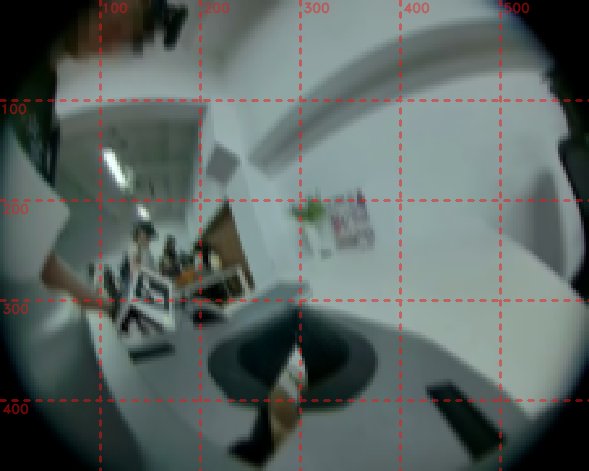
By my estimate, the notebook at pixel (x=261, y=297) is 38.8 cm from the camera.
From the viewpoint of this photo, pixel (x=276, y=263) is 91.2 cm away.
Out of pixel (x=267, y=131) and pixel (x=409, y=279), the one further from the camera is pixel (x=267, y=131).
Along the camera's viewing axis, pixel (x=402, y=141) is 41.1 cm out.
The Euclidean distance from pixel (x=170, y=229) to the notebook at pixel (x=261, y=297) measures 537.4 cm.
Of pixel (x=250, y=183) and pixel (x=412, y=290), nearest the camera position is pixel (x=412, y=290).
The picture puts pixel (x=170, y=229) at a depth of 374.2 cm.
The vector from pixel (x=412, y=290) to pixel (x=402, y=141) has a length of 55.9 cm.
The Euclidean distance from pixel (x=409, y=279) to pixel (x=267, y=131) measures 90.1 cm.
